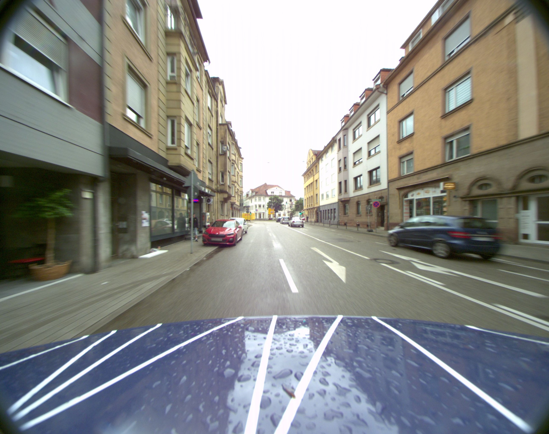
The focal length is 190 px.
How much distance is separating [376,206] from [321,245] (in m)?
9.60

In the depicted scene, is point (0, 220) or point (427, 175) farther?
point (427, 175)

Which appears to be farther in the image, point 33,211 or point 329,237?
point 329,237

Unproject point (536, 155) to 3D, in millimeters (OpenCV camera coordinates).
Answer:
(11499, -2821, 8486)

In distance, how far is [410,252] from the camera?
8.56 m

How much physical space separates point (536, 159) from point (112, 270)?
17.4 m

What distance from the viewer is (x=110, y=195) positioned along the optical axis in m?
6.83

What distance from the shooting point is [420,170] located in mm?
14834

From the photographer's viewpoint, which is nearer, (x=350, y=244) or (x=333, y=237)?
(x=350, y=244)

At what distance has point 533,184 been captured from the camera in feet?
29.8

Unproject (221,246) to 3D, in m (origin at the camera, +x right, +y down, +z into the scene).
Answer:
(-2.82, 1.42, 10.05)

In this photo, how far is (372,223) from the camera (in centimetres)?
2142

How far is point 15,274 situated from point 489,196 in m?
18.8

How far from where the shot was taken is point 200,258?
7812mm

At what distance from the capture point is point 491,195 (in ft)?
32.9

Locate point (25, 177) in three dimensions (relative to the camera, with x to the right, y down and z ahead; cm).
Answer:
(-635, -106, 490)

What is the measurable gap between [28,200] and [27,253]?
4.47 ft

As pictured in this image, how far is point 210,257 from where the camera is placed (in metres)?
8.23

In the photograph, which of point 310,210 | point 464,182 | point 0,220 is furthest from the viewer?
point 310,210

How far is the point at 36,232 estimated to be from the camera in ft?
16.3

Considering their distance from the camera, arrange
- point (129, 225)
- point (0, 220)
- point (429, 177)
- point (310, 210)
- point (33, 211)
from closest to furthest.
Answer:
point (33, 211) < point (0, 220) < point (129, 225) < point (429, 177) < point (310, 210)

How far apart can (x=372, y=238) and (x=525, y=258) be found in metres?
9.44

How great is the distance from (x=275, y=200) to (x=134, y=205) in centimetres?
6962
